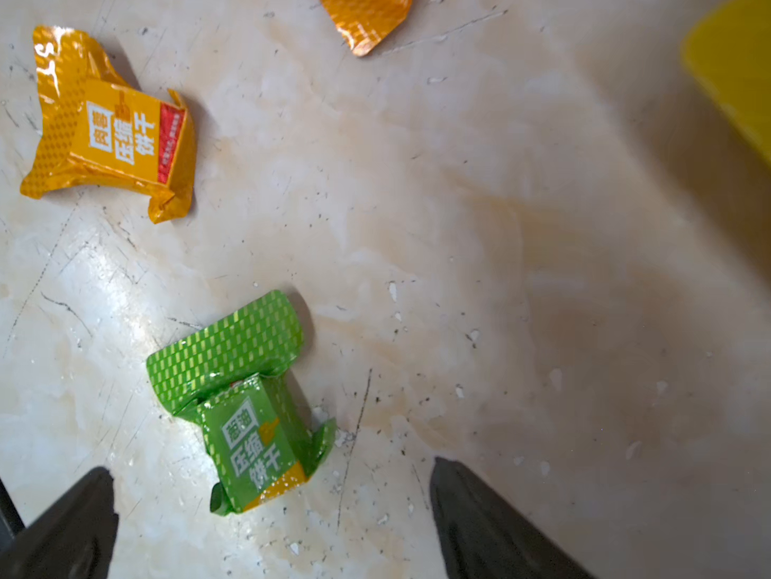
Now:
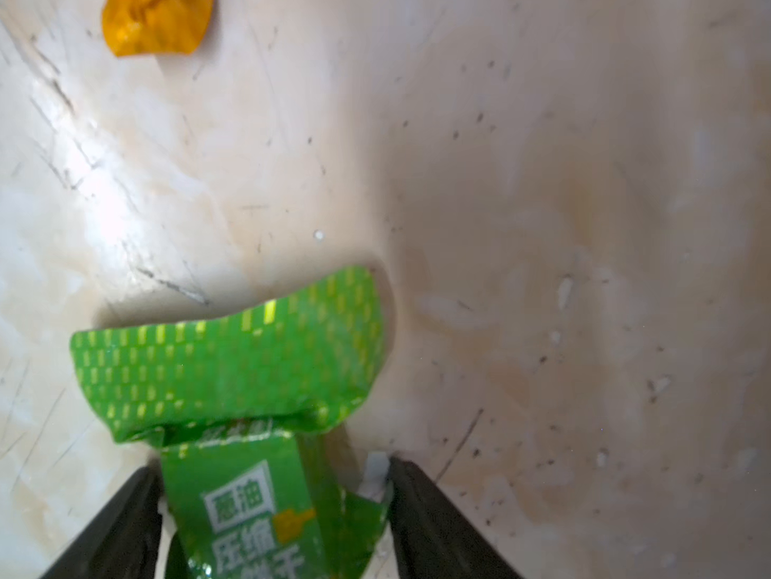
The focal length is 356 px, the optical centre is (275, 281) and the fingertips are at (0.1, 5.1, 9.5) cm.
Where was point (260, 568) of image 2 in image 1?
[258, 466]
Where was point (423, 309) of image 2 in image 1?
[320, 313]
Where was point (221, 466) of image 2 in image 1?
[228, 406]
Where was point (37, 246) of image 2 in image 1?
[119, 314]
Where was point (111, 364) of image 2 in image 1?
[167, 366]
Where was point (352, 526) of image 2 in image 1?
[312, 446]
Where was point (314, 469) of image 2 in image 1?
[275, 397]
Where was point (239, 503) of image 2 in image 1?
[240, 426]
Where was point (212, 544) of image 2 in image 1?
[230, 458]
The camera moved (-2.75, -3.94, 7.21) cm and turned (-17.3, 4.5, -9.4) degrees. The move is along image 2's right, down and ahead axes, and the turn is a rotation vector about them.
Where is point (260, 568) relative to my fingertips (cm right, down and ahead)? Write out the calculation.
Same point in image 1: (258, 466)
Lens distortion: small
Corrected for the turn = (258, 466) rotated by (17.3, -4.5, 9.4) degrees = (214, 339)
Shift in y = 339 - 568 = -229 px
Pixels from centre = 339 - 281 = 58 px
Depth = (focal length × move down - pixels from centre × move ahead) / shift = (356 × (-3.94) - 58 × 7.21) / (-229) = (-1402.64 - 418.18) / (-229) = -1820.82 / (-229) = 8.0 cm
Right of the camera ≈ -0.3 cm
Down from the camera ≈ 6.0 cm
Offset = (right, down, depth) - fingertips = (-0.3, 6.0, 8.0) - (0.1, 5.1, 9.5) = (-0.4, 0.9, -1.5) cm
Would the fingertips close on that exact spot? yes
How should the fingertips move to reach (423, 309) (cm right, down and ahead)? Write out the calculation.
Same point in image 1: (320, 313)
Lens distortion: small
Corrected for the turn = (320, 313) rotated by (17.3, -4.5, 9.4) degrees = (295, 210)
Shift in x = 295 - 423 = -128 px
Pixels from centre = 295 - 275 = 20 px
Depth = (focal length × move right - pixels from centre × move ahead) / shift = (356 × (-2.75) - 20 × 7.21) / (-128) = (-979 - 144.2) / (-128) = -1123.2 / (-128) = 8.8 cm
Right of the camera = (x - centre x) × depth / focal length = (423 - 275) × 8.8 / 356 = 3.7 cm
Down from the camera = (y - centre y) × depth / focal length = (309 - 281) × 8.8 / 356 = 0.7 cm
Offset = (right, down, depth) - fingertips = (3.7, 0.7, 8.8) - (0.1, 5.1, 9.5) = (3.6, -4.4, -0.7) cm
Would the fingertips close on that exact spot? no
